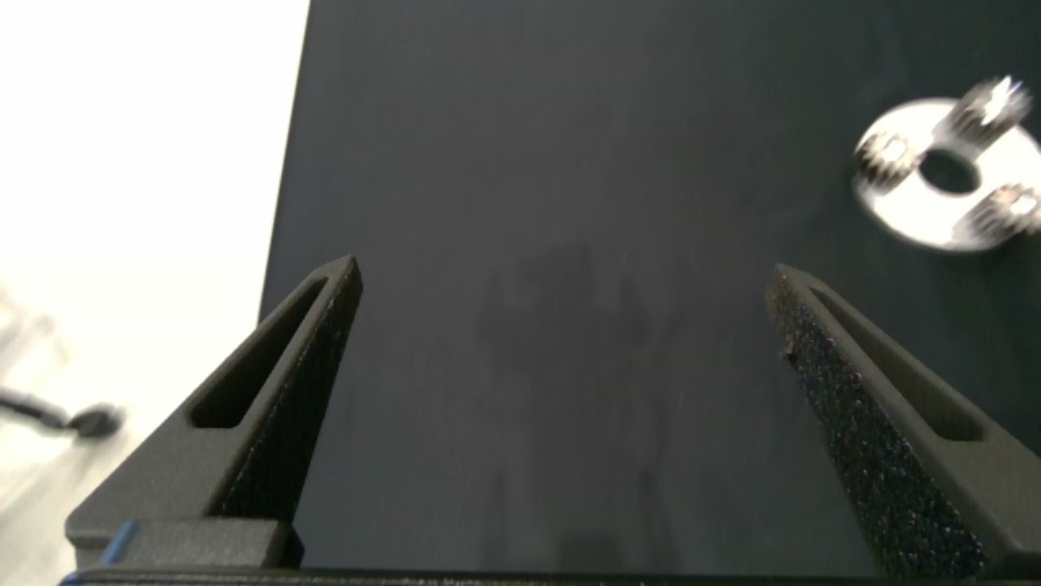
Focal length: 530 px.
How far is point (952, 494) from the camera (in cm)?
7.0
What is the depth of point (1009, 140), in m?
0.432
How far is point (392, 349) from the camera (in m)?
0.434
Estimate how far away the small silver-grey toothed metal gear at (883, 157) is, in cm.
41.4
